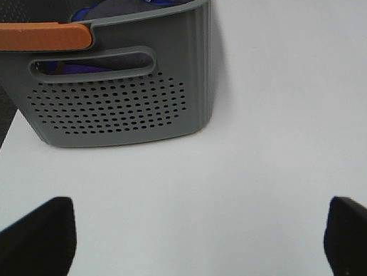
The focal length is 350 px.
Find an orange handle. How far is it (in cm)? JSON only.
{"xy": [33, 37], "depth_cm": 29.5}
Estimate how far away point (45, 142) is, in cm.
44.9
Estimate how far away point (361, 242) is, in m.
0.10
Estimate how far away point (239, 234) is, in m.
0.36
